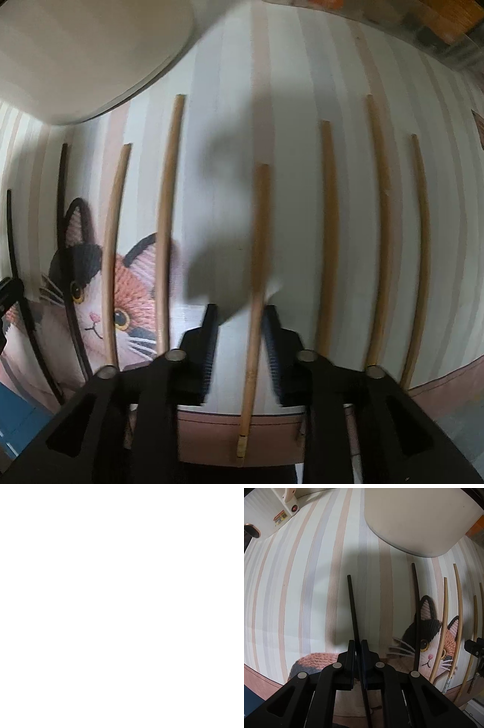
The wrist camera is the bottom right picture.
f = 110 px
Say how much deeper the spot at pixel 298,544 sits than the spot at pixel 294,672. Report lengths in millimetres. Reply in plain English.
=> By about 29 mm.
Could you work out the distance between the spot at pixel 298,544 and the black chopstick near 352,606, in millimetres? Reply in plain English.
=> They're about 148 mm apart.
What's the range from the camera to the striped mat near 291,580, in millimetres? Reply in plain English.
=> About 138 mm from the camera.
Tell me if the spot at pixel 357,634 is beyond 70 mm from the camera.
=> yes
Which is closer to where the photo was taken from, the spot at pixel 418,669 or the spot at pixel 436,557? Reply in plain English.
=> That would be the spot at pixel 418,669.
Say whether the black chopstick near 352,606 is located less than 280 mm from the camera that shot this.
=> yes
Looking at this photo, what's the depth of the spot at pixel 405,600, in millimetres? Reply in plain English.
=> 135 mm from the camera.
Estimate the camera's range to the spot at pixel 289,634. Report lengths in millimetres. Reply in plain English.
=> Looks like 129 mm.
